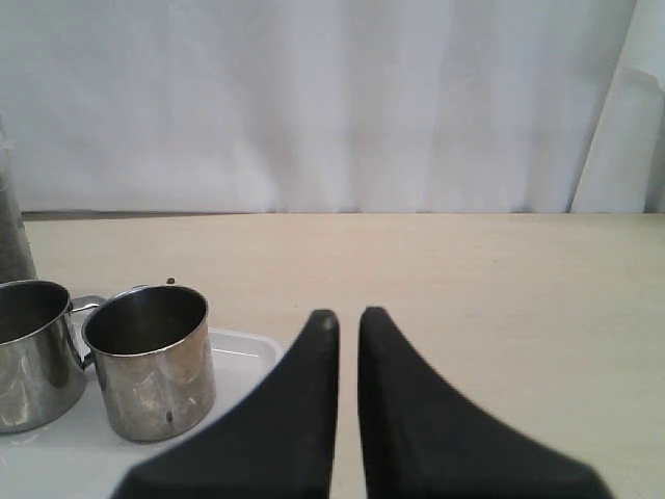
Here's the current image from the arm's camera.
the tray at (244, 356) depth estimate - 44.3 cm
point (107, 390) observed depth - 34.9 cm
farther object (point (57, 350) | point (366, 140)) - Point (366, 140)
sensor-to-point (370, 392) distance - 9.2 cm
